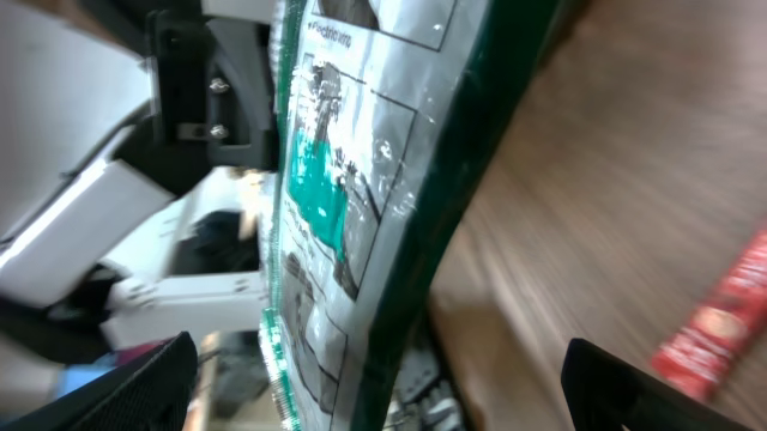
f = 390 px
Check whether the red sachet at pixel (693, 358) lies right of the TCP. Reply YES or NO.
YES.
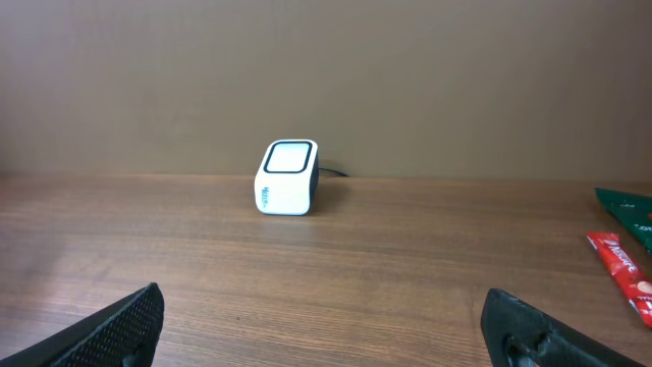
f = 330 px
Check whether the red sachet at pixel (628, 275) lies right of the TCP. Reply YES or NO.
YES.
